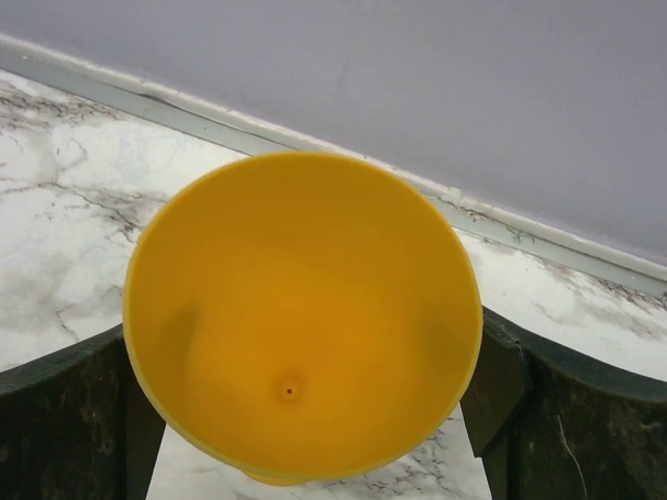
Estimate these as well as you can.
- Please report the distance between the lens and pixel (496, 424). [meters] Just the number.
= 0.101
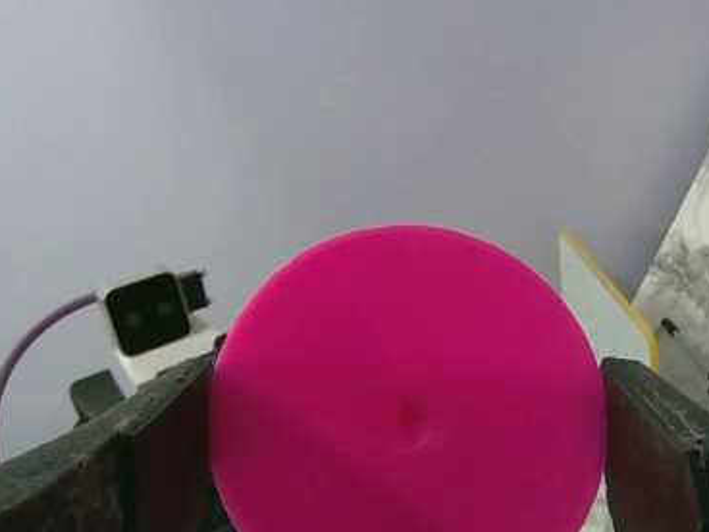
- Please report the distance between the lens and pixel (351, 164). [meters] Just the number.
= 0.892
